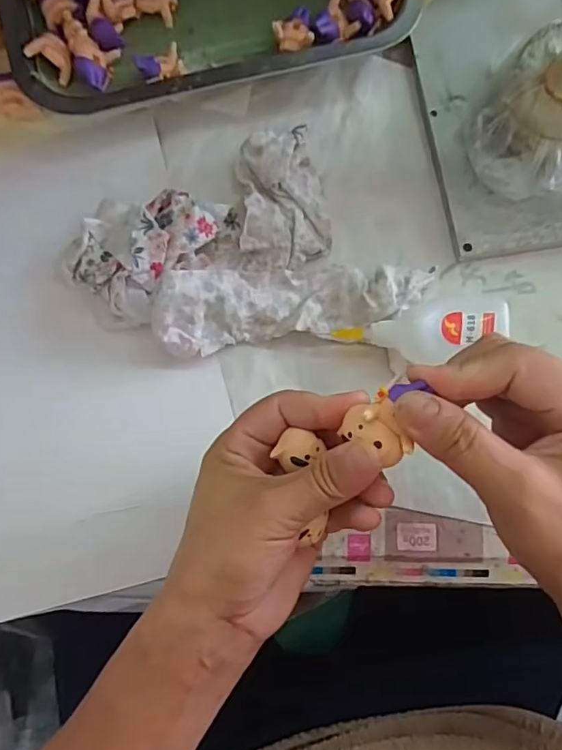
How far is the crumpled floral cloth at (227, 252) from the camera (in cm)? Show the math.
Edges: (66, 259), (431, 280)
Physical size ≈ 22.3 cm
Apparent size = √((431 - 66)² + (280 - 259)²) = 366 px
Focal length ≈ 540 px
Distance from the camera = focal length · physical size / apparent size = 540 · 22.3 / 366 = 32.9 cm
